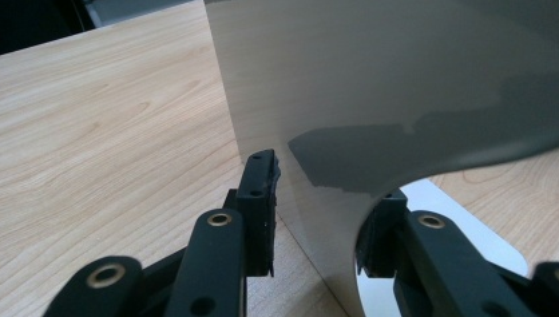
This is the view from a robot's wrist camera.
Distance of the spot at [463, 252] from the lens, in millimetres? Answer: 62 millimetres.
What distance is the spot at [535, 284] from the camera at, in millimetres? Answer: 58 millimetres.
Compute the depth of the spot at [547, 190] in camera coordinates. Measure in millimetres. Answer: 158 millimetres.
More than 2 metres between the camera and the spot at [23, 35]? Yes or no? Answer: No.
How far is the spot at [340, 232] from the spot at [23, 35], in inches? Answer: 66.5 inches.
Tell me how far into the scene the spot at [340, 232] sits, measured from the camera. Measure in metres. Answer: 0.088 metres.
